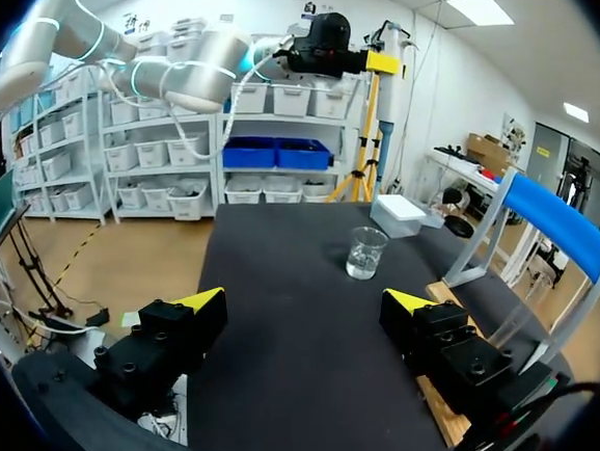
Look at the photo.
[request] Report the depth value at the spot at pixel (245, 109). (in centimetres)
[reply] 141.5 cm
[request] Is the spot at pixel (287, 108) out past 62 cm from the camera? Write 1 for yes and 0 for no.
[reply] 1
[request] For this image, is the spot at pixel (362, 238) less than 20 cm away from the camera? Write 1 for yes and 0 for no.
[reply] 0
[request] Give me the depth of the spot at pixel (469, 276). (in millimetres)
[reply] 381 mm
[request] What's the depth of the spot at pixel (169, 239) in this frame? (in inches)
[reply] 63.9 in
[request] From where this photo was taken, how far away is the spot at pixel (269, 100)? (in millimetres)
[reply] 1532 mm
